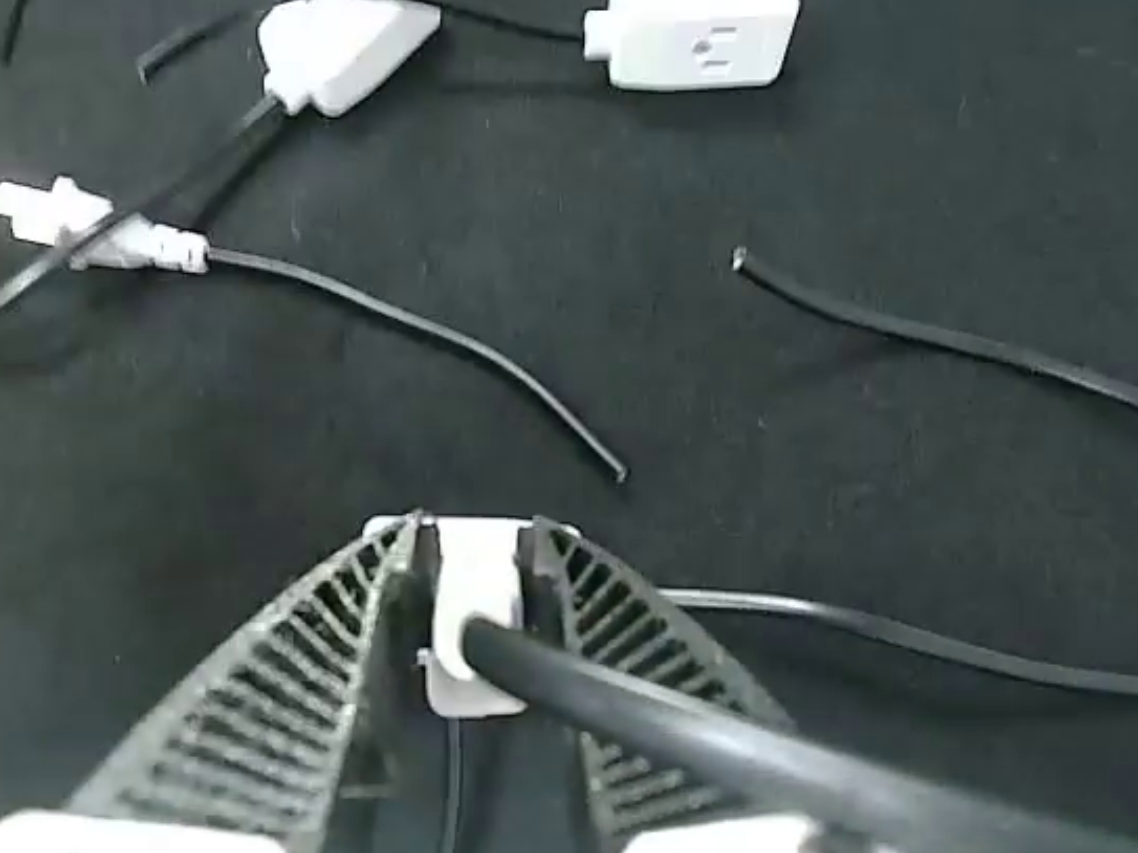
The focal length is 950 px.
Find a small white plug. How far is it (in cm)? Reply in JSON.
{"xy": [705, 19], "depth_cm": 25.7}
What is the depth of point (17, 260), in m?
0.259
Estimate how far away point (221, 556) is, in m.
0.227
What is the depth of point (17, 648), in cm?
22.1
